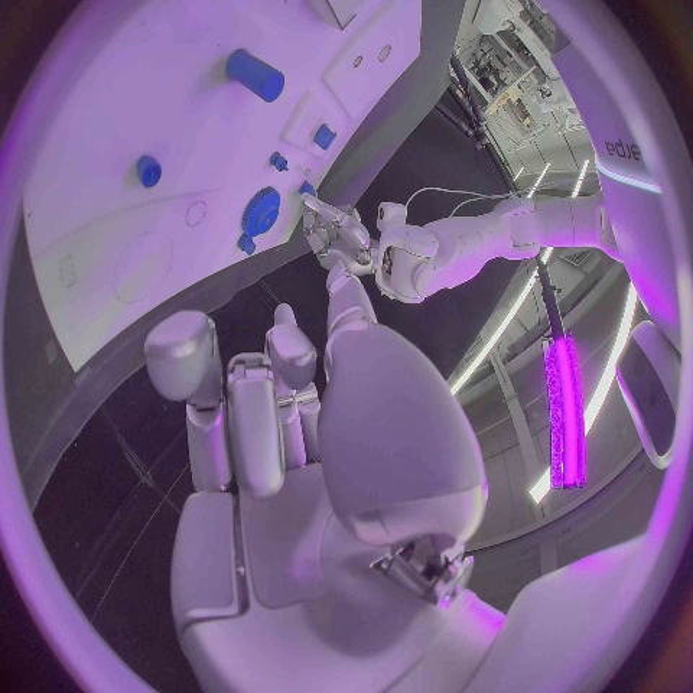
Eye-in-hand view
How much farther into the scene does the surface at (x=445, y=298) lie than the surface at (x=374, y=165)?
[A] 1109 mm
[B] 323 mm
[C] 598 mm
[C] 598 mm
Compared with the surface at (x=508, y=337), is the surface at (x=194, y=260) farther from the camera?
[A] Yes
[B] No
[B] No
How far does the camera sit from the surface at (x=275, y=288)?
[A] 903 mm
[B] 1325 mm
[A] 903 mm
